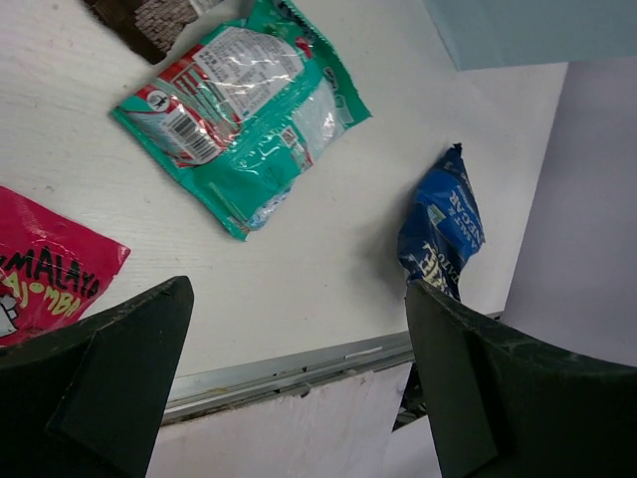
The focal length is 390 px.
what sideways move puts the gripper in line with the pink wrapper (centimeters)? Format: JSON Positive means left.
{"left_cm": 13.3}

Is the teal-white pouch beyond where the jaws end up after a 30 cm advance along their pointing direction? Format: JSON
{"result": false}

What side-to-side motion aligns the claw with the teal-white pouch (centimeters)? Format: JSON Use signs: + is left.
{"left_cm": 4.0}

